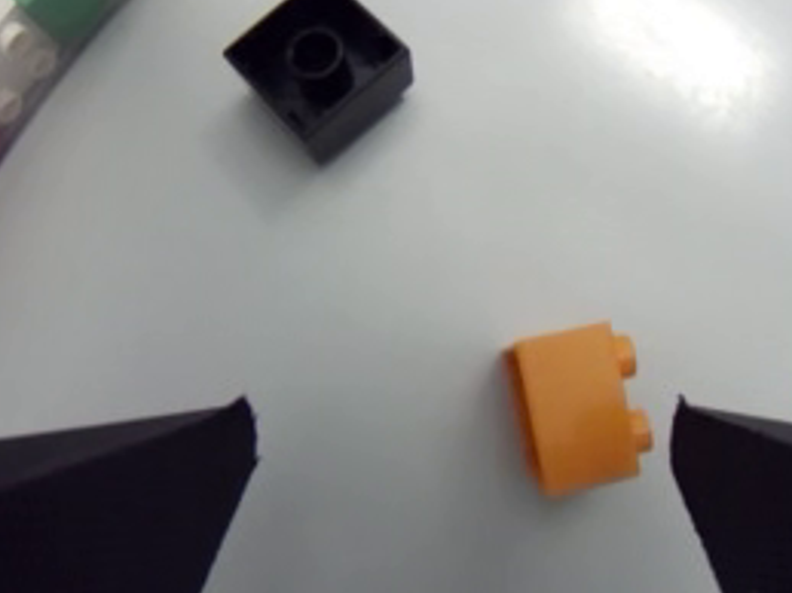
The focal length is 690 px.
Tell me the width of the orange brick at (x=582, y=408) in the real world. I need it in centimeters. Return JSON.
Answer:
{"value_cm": 2.1}
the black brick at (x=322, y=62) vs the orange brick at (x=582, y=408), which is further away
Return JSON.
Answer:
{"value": "black brick"}
